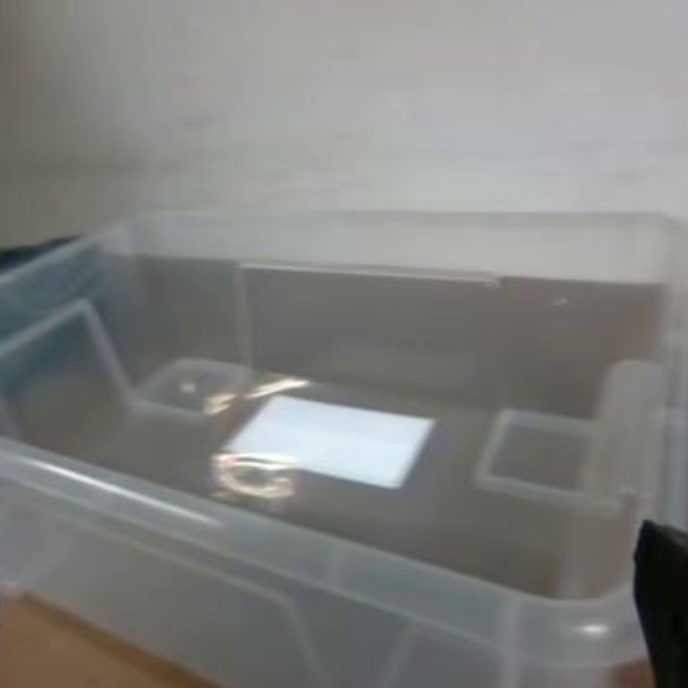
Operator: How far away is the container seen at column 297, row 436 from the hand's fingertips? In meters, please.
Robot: About 0.334 meters
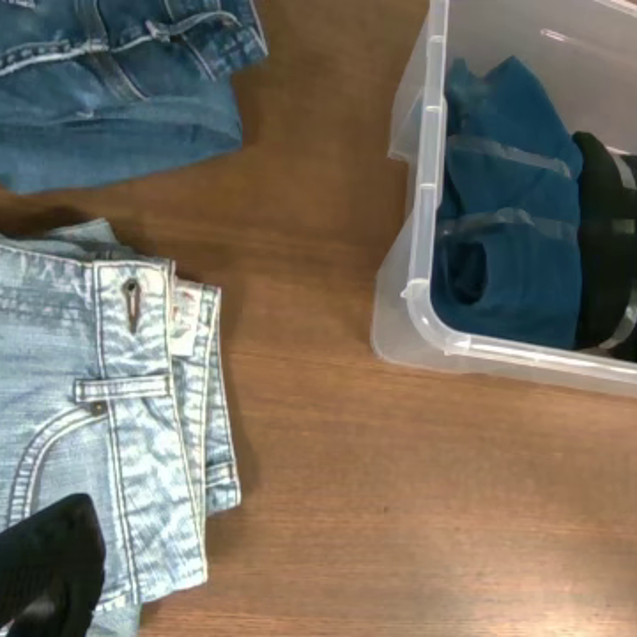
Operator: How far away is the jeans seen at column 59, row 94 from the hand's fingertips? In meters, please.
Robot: About 0.340 meters
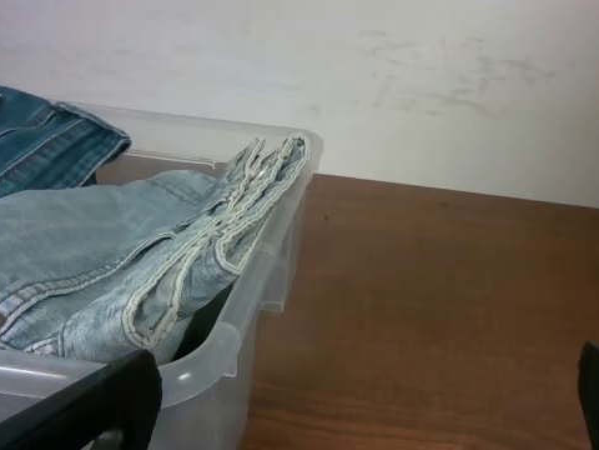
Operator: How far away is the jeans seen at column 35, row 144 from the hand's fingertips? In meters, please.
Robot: About 0.331 meters
